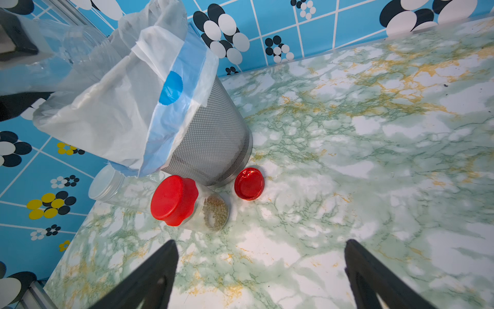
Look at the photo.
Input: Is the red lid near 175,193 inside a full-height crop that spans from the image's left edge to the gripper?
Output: Yes.
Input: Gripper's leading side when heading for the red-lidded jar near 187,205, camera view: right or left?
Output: Left.
